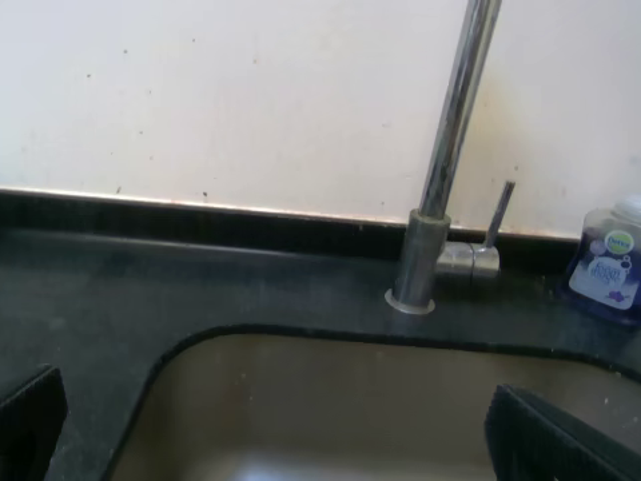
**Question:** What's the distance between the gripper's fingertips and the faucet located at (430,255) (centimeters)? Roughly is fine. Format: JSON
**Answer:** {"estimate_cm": 33}

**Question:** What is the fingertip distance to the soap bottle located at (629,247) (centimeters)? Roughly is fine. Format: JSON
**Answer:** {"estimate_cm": 45}

